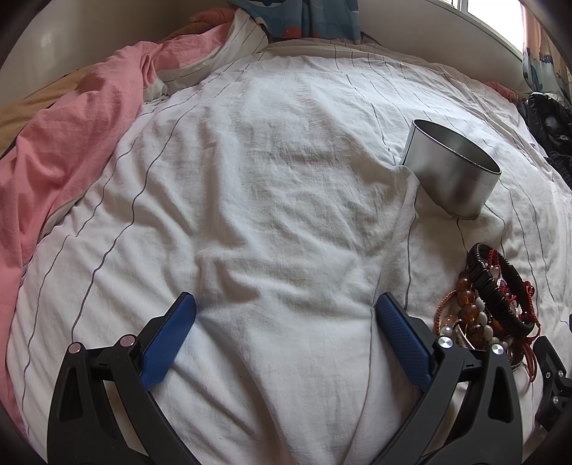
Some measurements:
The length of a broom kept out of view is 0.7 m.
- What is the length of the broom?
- The broom is 0.7 m long.
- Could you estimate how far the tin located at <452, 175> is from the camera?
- 0.128m
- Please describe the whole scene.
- A wrinkled white cloth with thin dark stripes covers a surface, with pink fabric bunched along the left side. A shiny open-topped container stands towards the upper right, and a pile of beaded jewellery and bands lies below it. Two black gripper fingers with blue pads reach in from the bottom edge.
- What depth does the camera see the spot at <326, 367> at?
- 0.075m
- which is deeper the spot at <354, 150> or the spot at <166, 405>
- the spot at <354, 150>
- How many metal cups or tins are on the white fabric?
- There is one on the white fabric.
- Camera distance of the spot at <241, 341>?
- 0.084m
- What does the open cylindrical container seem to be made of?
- Shiny silvery metal
